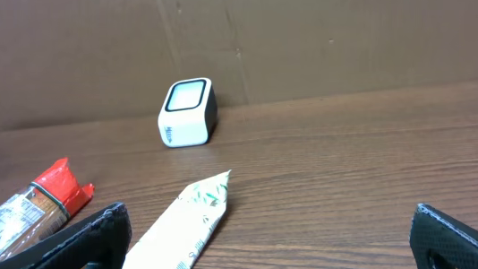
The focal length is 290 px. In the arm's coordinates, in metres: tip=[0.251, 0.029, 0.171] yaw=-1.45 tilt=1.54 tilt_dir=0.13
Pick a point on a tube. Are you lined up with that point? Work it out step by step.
Tube: pixel (178, 230)
Going straight down, the gripper lands: below the picture
Offset right in the picture: about -0.123 m
Offset up in the picture: about 0.144 m
Picture right, in the arm's axes = (cos(yaw), sin(yaw)) = (cos(-1.45), sin(-1.45)) = (0.121, -0.993)
Picture up, in the arm's axes = (-sin(yaw), cos(yaw)) = (0.993, 0.121)
Move = offset right * picture right + offset up * picture up = -0.123 * (0.121, -0.993) + 0.144 * (0.993, 0.121) = (0.128, 0.140) m
Target = tip + move = (0.251, 0.029) + (0.128, 0.140) = (0.379, 0.169) m
Distance to move = sqrt(0.128^2 + 0.140^2) = 0.190 m
Lined up (within 0.02 m)? 0.190 >= 0.02, so no
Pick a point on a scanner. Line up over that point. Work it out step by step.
Scanner: pixel (186, 113)
Going straight down, the gripper lands: below the picture
Offset right in the picture: about -0.173 m
Offset up in the picture: about 0.389 m
Picture right, in the arm's axes = (cos(yaw), sin(yaw)) = (cos(-1.45), sin(-1.45)) = (0.121, -0.993)
Picture up, in the arm's axes = (-sin(yaw), cos(yaw)) = (0.993, 0.121)
Move = offset right * picture right + offset up * picture up = -0.173 * (0.121, -0.993) + 0.389 * (0.993, 0.121) = (0.365, 0.219) m
Target = tip + move = (0.251, 0.029) + (0.365, 0.219) = (0.616, 0.248) m
Distance to move = sqrt(0.365^2 + 0.219^2) = 0.426 m
Lined up before moving (within 0.02 m)? 0.426 >= 0.02, so no
